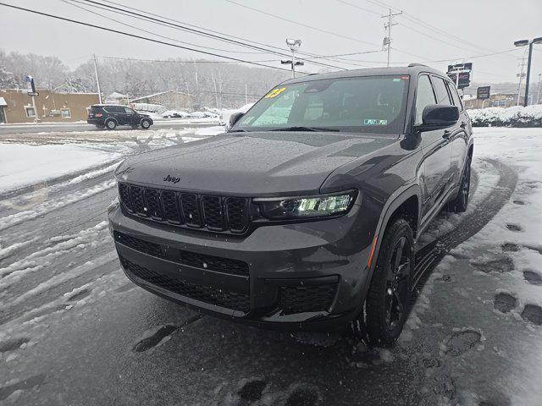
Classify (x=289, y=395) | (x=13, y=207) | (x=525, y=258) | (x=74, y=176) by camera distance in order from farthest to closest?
(x=74, y=176) → (x=13, y=207) → (x=525, y=258) → (x=289, y=395)

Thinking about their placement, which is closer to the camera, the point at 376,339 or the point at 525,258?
the point at 376,339

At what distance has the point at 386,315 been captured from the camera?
7.16ft

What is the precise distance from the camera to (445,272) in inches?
127

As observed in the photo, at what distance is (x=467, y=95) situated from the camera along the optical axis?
253ft

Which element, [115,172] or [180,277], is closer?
[180,277]

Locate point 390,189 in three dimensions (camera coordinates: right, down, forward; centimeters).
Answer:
(68, -8, 208)

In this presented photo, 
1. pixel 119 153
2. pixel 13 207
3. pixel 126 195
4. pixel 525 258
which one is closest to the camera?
pixel 126 195

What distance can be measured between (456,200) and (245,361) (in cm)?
377

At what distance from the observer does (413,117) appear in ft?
9.05

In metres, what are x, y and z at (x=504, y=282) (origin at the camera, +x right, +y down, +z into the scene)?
(1.92, 0.65, 3.01)

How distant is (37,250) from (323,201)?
364 centimetres

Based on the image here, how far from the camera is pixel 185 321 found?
2604 mm

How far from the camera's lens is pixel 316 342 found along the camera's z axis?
2.34 metres

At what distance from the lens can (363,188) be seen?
73.5 inches

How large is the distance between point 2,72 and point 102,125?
248ft

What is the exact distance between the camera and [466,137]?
183 inches

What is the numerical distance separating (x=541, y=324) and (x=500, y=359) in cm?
57

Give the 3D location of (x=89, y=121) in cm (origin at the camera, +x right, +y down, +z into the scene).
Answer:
(-1243, -559, 2498)

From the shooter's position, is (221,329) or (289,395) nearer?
(289,395)

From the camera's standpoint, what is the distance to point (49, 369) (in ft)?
7.18

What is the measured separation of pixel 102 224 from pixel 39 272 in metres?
1.47

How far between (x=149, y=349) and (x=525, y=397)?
6.93 feet
